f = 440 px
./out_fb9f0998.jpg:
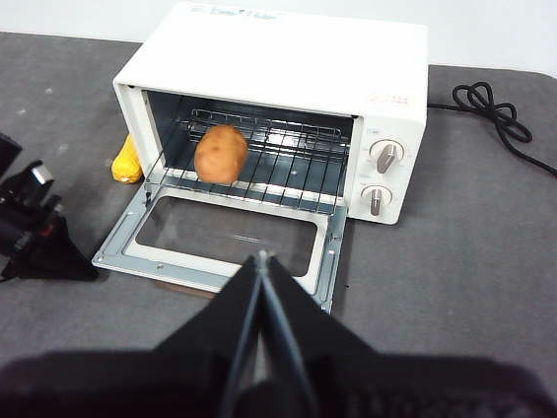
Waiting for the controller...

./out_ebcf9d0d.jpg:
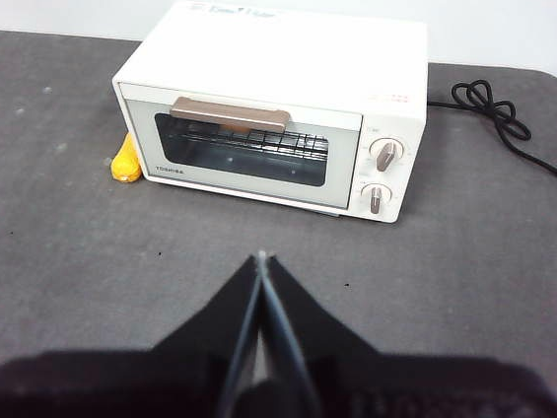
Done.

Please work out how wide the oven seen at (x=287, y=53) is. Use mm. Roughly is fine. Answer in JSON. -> {"answer_mm": 355}
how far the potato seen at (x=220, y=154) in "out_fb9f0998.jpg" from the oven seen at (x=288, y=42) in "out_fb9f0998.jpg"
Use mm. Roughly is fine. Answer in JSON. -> {"answer_mm": 170}
